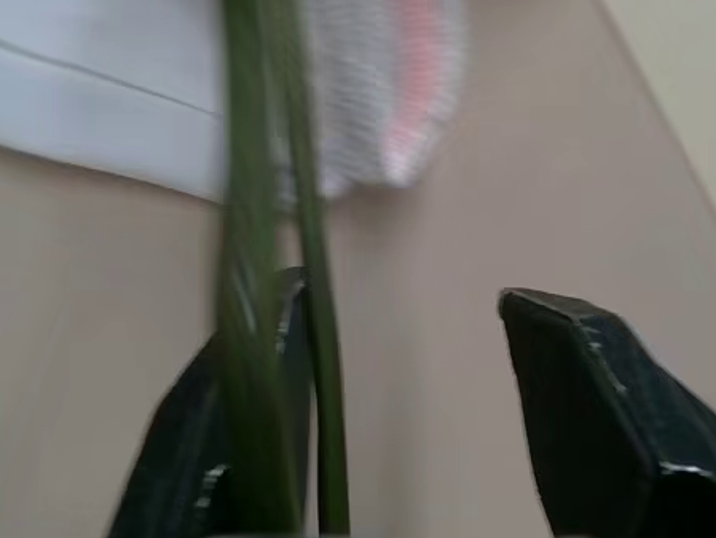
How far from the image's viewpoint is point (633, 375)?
67 millimetres

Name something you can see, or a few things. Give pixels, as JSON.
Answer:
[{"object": "thin wire hanger", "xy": [249, 122]}]

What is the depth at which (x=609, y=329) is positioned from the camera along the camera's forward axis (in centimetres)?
7.4

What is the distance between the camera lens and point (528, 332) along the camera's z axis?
3.44 inches

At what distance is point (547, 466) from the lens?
0.081m

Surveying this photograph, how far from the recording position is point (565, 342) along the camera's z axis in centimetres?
7.5

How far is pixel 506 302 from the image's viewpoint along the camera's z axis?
9.8 centimetres

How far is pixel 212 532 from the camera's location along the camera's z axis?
6.0 centimetres
